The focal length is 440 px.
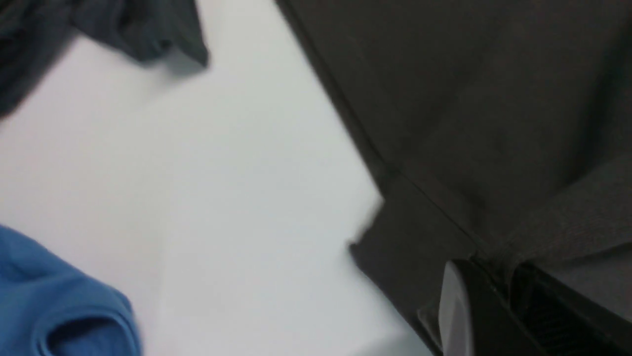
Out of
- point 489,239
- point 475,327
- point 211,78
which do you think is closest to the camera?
point 475,327

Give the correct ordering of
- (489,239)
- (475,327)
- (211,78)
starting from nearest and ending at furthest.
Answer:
(475,327), (489,239), (211,78)

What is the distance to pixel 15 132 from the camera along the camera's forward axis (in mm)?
305

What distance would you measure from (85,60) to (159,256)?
143 mm

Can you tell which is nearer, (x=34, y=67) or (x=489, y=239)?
(x=489, y=239)

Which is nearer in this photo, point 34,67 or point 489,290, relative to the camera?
point 489,290

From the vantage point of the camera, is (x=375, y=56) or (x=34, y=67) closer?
(x=375, y=56)

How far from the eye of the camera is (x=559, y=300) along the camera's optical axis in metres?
0.095

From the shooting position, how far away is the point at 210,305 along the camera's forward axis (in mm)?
267

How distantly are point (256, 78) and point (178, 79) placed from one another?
0.052 m

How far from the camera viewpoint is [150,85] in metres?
0.291

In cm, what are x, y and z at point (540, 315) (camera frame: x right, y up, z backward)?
(4.6, -2.7, -9.3)

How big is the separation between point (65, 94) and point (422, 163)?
23.9 cm

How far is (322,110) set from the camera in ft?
0.882

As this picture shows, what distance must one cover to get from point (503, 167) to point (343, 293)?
0.113 metres

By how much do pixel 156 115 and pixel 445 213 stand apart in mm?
189

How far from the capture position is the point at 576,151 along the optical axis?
9.35 inches

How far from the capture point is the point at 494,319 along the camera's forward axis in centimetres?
9.0

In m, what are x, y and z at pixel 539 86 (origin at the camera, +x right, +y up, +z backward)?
(0.123, 0.054, -0.247)

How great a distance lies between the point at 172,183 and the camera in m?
0.280

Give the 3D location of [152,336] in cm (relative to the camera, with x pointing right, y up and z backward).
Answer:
(-10.0, -9.2, -27.1)

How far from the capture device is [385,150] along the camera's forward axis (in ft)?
0.849

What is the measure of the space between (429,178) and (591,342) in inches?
6.77
